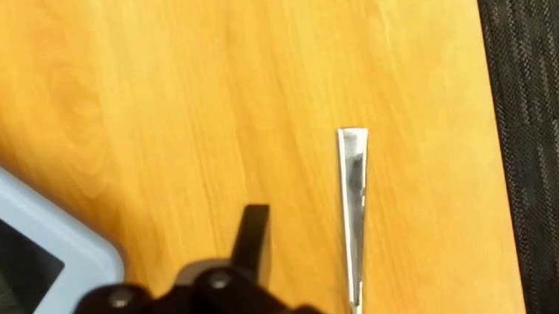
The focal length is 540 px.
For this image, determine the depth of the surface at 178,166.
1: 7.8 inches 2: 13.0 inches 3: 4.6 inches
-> 2
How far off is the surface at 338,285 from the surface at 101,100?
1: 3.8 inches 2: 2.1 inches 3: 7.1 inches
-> 3
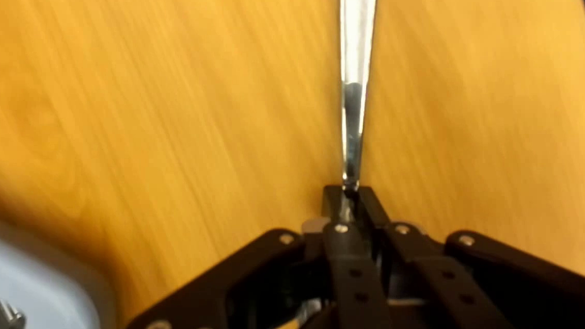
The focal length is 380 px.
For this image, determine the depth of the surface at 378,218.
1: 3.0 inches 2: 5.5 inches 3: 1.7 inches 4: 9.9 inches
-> 2
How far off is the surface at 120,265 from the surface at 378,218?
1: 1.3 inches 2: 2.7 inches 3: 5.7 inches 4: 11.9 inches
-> 3
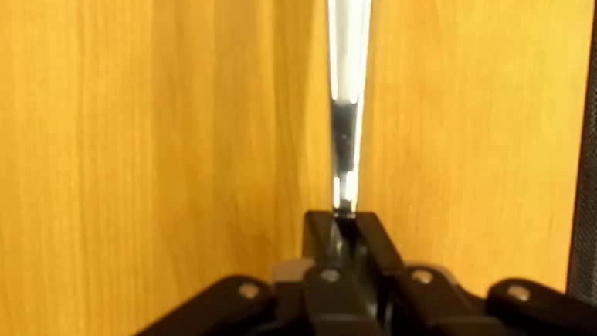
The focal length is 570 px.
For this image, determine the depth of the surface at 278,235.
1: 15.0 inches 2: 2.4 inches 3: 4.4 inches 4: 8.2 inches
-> 4
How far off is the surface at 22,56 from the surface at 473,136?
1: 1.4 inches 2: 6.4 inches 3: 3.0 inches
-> 2
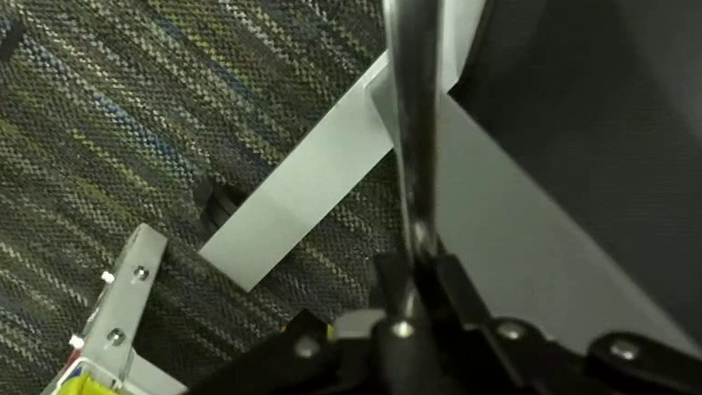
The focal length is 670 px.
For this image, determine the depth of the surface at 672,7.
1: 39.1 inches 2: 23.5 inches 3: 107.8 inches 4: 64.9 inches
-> 2
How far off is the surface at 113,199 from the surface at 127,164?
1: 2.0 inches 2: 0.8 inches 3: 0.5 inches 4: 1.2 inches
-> 1
